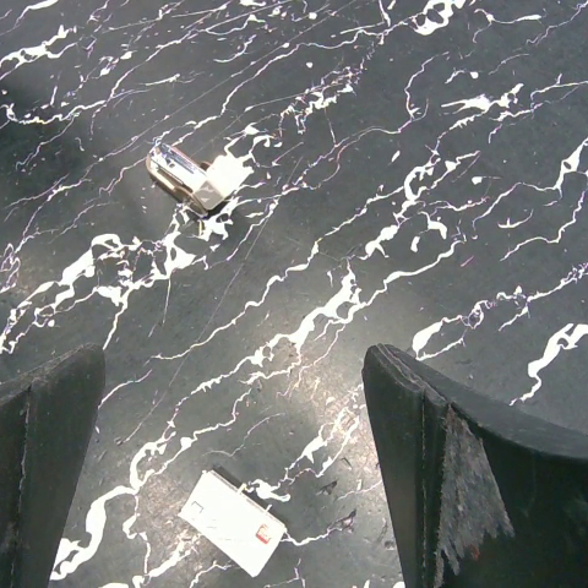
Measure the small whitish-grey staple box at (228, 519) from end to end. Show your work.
Actual span ≈ 5.4 cm
Edge pixels: (193, 493), (272, 553)
Span in pixels = √((272 − 193)² + (553 − 493)²) = 99 px
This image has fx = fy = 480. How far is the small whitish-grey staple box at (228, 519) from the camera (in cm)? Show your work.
Distance from the camera = focal length × actual span ÷ span in pixels = 480 × 5.4 ÷ 99 = 26.2 cm
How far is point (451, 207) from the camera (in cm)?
33.6
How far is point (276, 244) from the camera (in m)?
0.334
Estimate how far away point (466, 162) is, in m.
0.345
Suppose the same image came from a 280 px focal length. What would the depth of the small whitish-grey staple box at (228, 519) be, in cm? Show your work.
Distance from the camera = focal length × actual span ÷ span in pixels = 280 × 5.4 ÷ 99 = 15.3 cm
